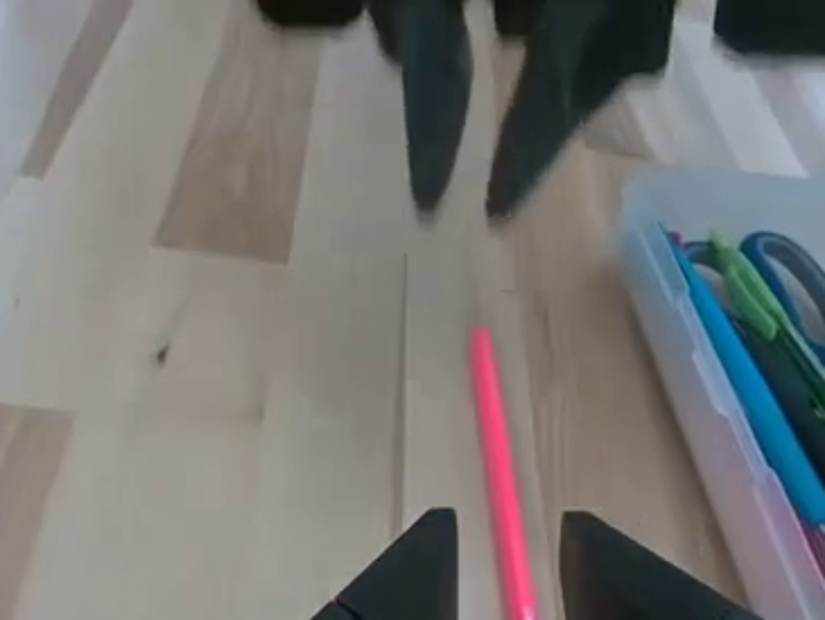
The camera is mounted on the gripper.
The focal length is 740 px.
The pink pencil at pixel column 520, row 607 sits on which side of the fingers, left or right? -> Hmm, right.
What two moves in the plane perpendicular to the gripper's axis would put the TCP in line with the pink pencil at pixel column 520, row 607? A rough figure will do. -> It's 1 centimetre to the right and 7 centimetres down in the gripper's frame.
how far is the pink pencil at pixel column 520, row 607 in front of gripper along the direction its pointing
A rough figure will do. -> 8 centimetres from the fingertips.
